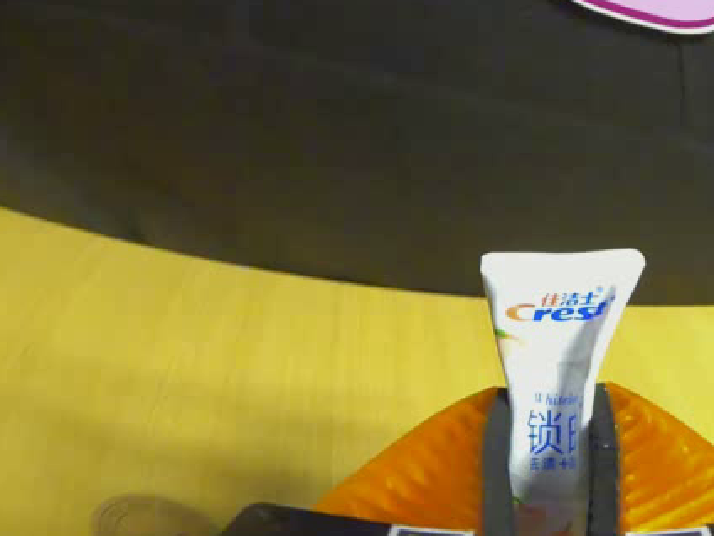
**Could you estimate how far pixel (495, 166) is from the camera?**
The depth is 39.0 cm.

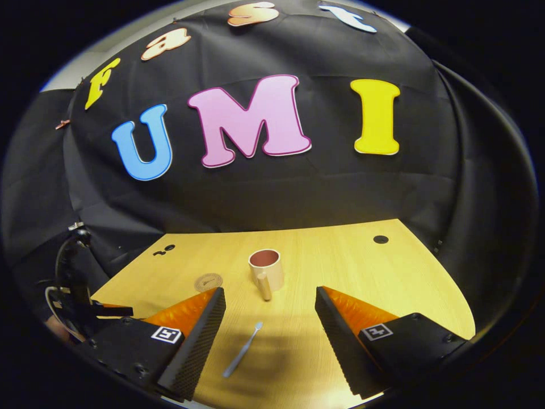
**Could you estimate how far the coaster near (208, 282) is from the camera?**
The depth is 46.2 cm.

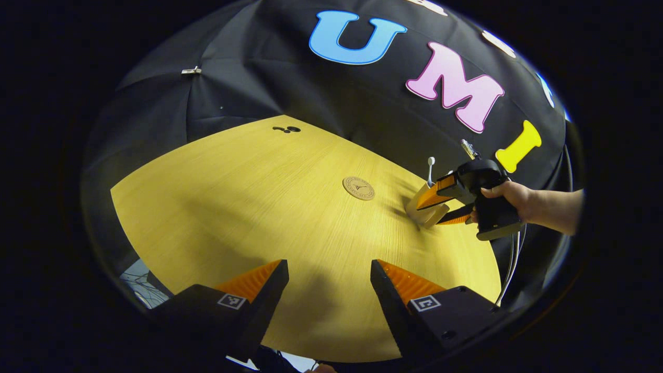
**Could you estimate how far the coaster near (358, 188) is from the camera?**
The depth is 42.5 cm.

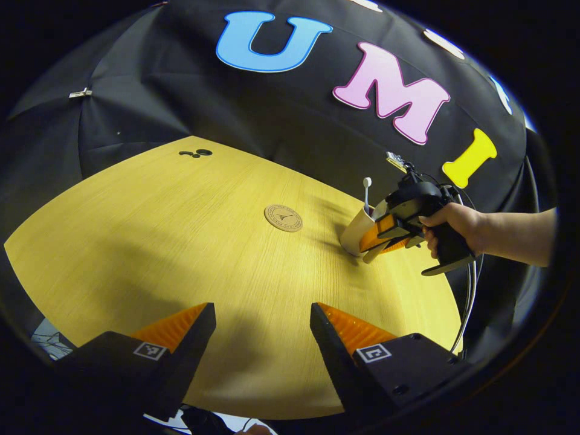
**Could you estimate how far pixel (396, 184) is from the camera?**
The depth is 64.1 cm.

